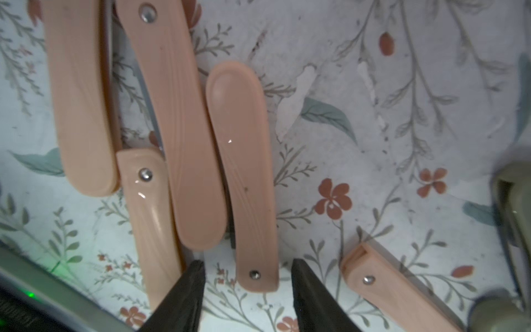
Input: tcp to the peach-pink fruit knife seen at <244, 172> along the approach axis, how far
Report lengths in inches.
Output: Roughly 0.2 inches
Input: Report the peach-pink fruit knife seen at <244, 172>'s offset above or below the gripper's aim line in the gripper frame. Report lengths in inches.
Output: 2.0 inches up
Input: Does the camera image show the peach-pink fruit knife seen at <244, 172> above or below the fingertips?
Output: Above
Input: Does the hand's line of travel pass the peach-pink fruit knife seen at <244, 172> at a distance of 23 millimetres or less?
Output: No
